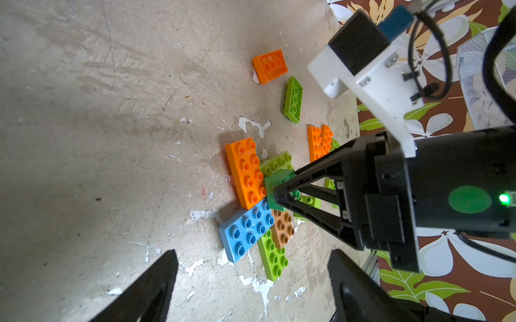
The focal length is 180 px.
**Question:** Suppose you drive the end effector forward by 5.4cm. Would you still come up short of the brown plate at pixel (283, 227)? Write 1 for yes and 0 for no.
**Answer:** 1

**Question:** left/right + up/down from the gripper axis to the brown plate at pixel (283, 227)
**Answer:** right by 3.4cm, then down by 8.3cm

